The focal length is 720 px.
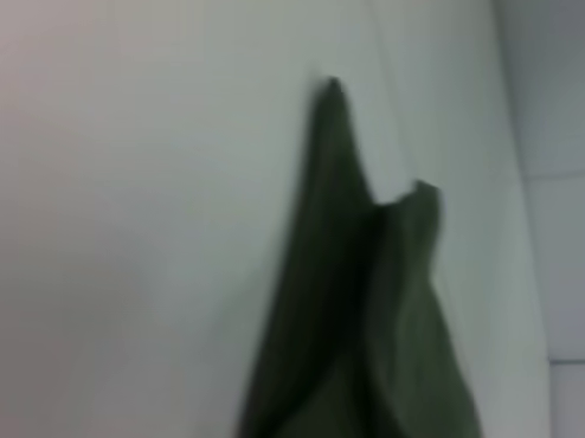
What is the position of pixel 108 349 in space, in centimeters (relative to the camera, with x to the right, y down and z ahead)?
(-3.8, 2.7, 15.0)

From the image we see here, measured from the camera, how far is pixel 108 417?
148mm

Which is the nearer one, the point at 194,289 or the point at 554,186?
the point at 194,289

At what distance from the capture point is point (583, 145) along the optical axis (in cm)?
100.0

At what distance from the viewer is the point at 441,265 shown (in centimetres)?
47.4

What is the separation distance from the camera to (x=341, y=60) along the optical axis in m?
0.32

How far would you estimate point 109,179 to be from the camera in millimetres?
158

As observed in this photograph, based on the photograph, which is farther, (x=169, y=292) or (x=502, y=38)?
(x=502, y=38)

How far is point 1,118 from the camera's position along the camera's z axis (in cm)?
13.1

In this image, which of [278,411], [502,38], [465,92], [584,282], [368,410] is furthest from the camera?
[584,282]

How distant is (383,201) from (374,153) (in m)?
0.03

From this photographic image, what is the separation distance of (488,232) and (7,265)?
0.61 m

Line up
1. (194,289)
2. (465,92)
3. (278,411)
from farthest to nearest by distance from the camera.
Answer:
1. (465,92)
2. (278,411)
3. (194,289)

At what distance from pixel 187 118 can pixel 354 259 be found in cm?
11.7

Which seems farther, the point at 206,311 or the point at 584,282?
the point at 584,282

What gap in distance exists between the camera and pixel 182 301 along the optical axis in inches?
7.06

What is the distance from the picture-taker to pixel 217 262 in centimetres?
19.8

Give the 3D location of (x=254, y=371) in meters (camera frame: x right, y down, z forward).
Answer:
(-0.011, 0.045, 0.211)

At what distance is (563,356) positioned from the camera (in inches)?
48.68

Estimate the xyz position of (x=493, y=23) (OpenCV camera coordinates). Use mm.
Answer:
(246, -240, 893)

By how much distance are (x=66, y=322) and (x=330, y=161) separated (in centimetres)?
15.9

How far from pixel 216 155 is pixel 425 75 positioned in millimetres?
315

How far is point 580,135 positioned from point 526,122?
0.248ft
